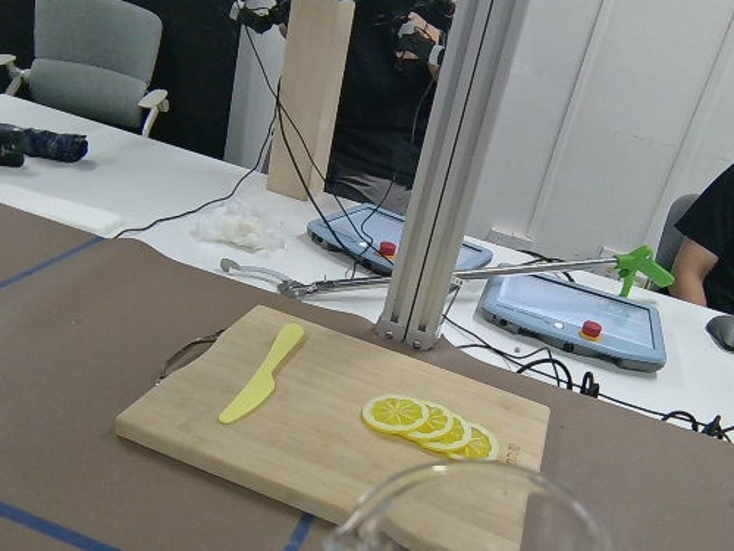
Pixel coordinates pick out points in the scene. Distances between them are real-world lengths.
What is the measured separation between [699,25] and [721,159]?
46.2 centimetres

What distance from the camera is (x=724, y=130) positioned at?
231.1 centimetres

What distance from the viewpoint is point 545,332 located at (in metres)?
1.034

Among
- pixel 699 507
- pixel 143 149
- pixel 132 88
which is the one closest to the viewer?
pixel 699 507

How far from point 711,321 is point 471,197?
0.802 meters

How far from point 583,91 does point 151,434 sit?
87.77 inches

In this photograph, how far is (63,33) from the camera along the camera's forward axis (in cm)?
252.6

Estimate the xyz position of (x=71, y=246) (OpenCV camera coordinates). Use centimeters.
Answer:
(-34.7, -3.4, 82.4)

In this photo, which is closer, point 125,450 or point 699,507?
point 125,450

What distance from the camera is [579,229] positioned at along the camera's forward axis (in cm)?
258.1

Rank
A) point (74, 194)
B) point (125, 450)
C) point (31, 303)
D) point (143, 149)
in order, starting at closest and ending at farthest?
point (125, 450), point (31, 303), point (74, 194), point (143, 149)

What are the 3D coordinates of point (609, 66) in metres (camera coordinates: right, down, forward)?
(0.847, -0.728, 2.347)

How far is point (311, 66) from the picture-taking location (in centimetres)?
133.1

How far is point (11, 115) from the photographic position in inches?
60.28

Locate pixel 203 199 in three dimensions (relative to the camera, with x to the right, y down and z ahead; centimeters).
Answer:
(-30.9, -14.4, 131.7)

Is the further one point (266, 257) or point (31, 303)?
point (266, 257)

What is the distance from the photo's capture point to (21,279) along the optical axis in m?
0.735

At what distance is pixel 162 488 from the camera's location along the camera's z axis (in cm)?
50.6

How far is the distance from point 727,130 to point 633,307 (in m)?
1.484

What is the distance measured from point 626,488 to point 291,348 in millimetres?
342

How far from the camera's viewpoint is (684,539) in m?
0.556

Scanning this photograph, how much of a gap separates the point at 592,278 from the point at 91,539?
105.1 centimetres

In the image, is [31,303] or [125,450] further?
[31,303]
